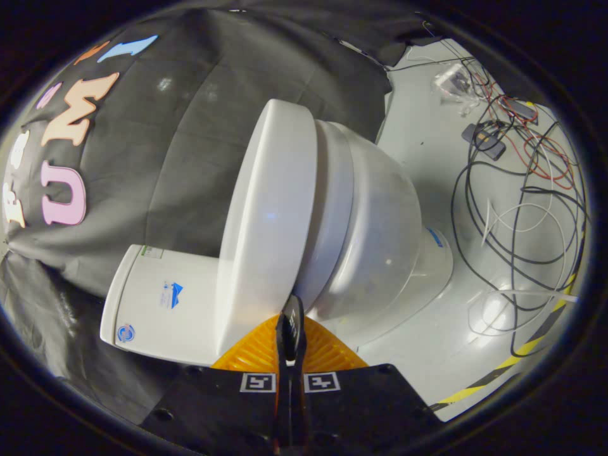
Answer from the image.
<question>Looking at this photo, would you say the floor near column 434, row 342 is nearer to the camera than the glossy white plastic toilet lid near column 269, row 215? True or false?</question>
<answer>False.</answer>
<question>How far do you reckon pixel column 185, row 173 is from the glossy white plastic toilet lid near column 269, row 215?</question>
<answer>59.8 cm.</answer>
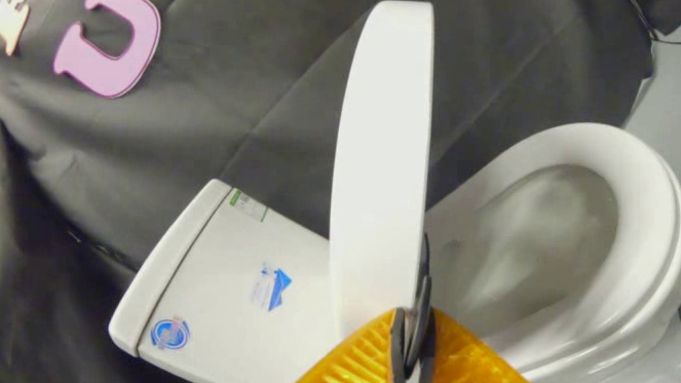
<question>Looking at this photo, would you say the white cistern near column 223, row 281 is nearer to the camera than the seat near column 654, row 209? True or false?</question>
<answer>False.</answer>
<question>How far do you reckon the pale floor near column 675, row 97 is from the seat near column 654, row 209?</question>
<answer>69.2 cm.</answer>
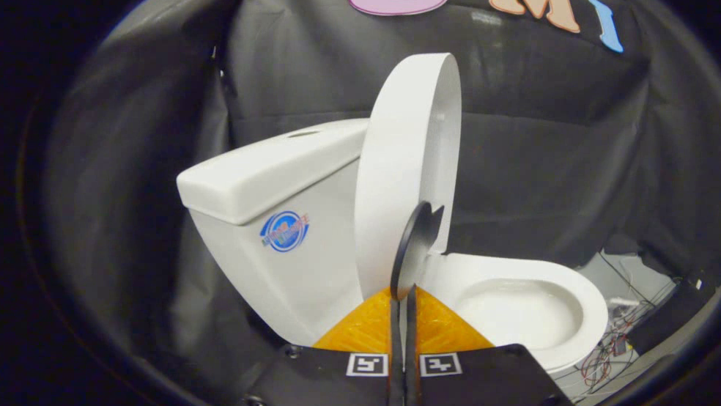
<question>Looking at this photo, would you say pixel column 270, row 104 is nearer to the camera than the toilet lid near column 402, row 165? True or false?</question>
<answer>False.</answer>
<question>How far do you reckon pixel column 355, row 159 is from the open bowl near column 519, row 311?</question>
<answer>46.5 cm.</answer>
